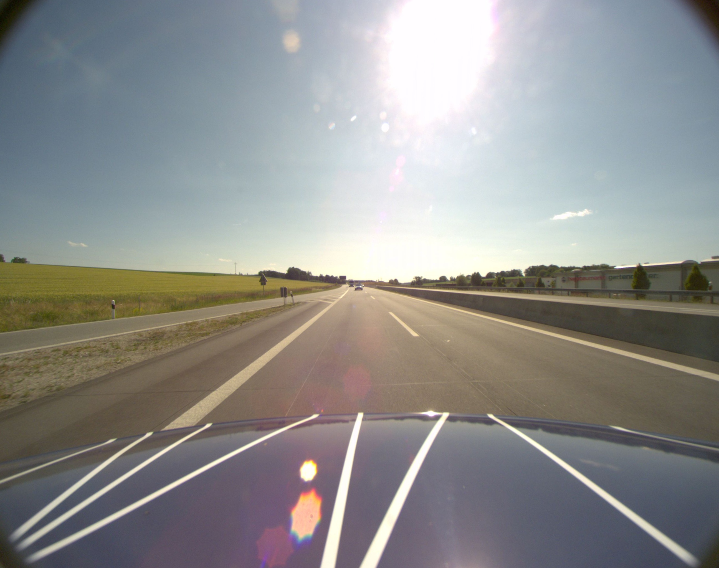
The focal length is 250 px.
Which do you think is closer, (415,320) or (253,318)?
(415,320)

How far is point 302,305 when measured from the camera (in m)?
20.6

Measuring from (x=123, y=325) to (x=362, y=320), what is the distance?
1109 cm

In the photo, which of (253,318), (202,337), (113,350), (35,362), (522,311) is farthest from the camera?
(253,318)

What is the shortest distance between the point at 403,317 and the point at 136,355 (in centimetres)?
955

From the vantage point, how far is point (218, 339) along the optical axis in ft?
26.9

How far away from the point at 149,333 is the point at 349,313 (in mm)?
8607

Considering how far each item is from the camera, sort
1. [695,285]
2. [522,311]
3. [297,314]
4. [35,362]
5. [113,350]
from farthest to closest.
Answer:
1. [695,285]
2. [297,314]
3. [522,311]
4. [113,350]
5. [35,362]

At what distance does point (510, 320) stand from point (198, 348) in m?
11.1

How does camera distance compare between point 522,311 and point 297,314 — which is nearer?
point 522,311

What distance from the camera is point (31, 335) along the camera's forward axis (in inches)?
380

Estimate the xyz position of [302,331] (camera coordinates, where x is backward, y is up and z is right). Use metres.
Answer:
(-9.04, -1.61, -2.10)

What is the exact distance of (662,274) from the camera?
169 feet

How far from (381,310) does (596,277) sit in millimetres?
77943

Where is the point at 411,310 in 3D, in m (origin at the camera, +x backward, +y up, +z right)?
(-14.63, -1.36, 2.92)

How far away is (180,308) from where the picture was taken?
755 inches

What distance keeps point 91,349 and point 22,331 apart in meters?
7.98

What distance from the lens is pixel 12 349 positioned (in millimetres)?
7106

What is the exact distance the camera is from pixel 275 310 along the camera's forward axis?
645 inches

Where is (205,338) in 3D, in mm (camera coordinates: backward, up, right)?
(-8198, -1666, -5034)

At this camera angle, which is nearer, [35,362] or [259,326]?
[35,362]

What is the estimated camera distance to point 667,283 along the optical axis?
166ft

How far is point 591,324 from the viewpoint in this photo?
6.86 metres
